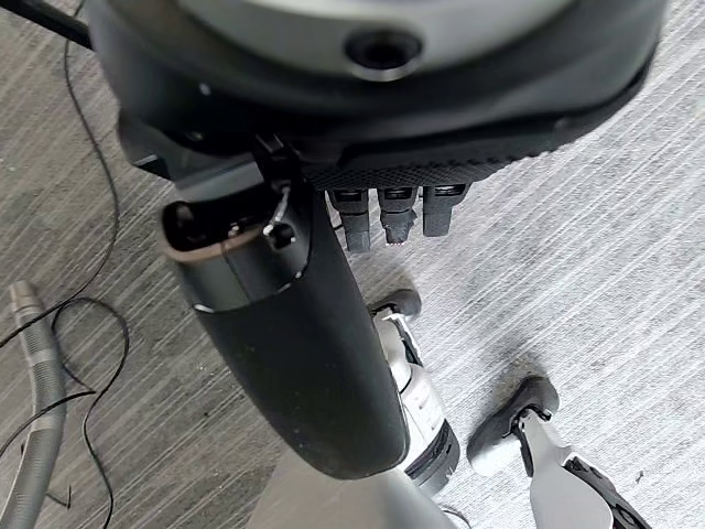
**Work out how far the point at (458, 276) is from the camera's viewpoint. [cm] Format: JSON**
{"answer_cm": 59.0}

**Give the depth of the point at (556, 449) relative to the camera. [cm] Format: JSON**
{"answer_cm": 48.8}

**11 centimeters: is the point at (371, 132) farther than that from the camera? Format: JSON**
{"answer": false}

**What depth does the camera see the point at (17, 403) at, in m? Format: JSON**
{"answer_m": 0.692}

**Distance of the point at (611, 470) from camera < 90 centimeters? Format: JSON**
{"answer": true}

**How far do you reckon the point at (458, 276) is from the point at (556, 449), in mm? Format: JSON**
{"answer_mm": 292}

